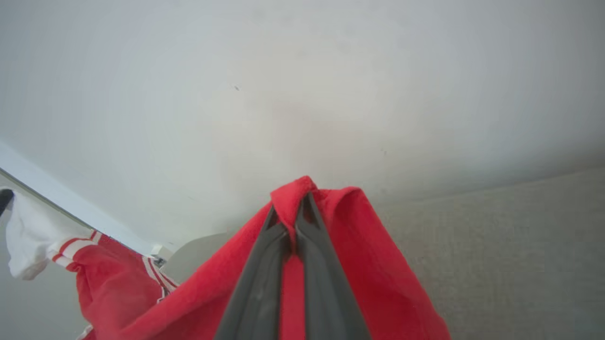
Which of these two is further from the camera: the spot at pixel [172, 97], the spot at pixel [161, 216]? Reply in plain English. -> Of the spot at pixel [172, 97] and the spot at pixel [161, 216], the more distant from the viewpoint is the spot at pixel [161, 216].
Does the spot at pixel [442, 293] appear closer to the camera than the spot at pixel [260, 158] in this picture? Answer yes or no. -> Yes.
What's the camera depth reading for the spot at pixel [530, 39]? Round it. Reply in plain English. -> The spot at pixel [530, 39] is at a depth of 26 centimetres.
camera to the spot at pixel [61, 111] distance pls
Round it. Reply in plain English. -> Relative to the camera, the spot at pixel [61, 111] sits at a depth of 49 centimetres.
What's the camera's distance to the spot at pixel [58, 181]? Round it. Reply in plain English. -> From the lens, the spot at pixel [58, 181] is about 67 centimetres away.
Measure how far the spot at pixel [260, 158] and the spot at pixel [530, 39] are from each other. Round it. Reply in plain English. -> Between the spot at pixel [260, 158] and the spot at pixel [530, 39], the distance is 44 centimetres.
